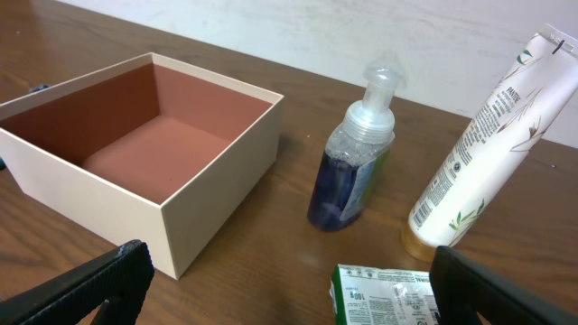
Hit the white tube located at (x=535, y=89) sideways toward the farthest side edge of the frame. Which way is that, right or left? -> Left
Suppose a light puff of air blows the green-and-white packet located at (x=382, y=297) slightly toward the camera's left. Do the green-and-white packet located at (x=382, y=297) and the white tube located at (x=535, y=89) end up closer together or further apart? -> Further apart
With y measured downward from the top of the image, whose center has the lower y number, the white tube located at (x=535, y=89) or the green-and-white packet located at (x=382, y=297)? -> The white tube
